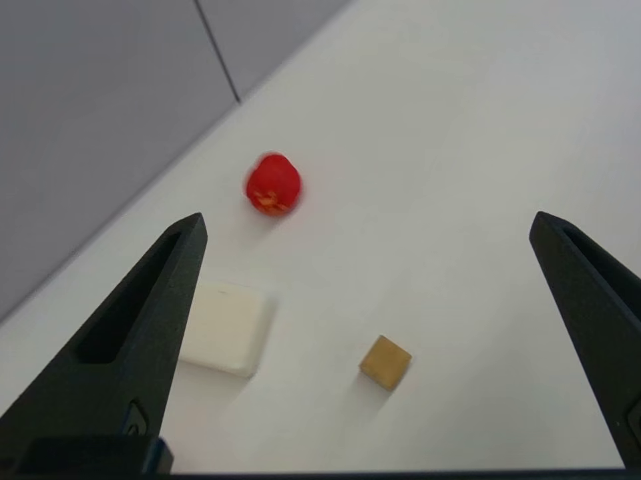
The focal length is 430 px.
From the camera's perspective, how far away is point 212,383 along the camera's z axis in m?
0.33

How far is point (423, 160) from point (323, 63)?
15.1cm

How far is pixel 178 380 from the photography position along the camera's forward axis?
334mm

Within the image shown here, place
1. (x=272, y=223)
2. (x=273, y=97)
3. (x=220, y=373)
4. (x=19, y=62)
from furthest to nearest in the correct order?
1. (x=273, y=97)
2. (x=272, y=223)
3. (x=220, y=373)
4. (x=19, y=62)

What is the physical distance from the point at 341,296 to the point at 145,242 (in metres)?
0.18

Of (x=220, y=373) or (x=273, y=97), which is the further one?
(x=273, y=97)

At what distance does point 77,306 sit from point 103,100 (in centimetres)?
17.7

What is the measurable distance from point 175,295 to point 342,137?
0.33 m

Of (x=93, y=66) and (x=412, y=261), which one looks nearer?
(x=93, y=66)

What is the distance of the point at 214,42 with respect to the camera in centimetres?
34.9

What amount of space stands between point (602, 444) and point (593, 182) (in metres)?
0.20

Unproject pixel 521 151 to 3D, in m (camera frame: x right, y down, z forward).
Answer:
(0.176, -0.078, 0.371)

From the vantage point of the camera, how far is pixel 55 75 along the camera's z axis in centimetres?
26.9

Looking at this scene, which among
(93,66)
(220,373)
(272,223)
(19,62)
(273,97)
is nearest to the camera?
(19,62)

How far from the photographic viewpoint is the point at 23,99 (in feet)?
0.86

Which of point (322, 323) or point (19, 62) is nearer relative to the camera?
point (19, 62)

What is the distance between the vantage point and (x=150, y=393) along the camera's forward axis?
84mm

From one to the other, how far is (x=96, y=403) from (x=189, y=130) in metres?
0.36

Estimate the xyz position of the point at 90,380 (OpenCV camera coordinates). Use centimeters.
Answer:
(-3.8, 2.3, 7.1)

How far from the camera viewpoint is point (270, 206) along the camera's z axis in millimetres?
364

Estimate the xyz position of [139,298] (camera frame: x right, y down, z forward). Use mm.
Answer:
(-38, 12, 92)

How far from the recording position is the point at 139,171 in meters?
0.38

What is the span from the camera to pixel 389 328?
0.33 metres
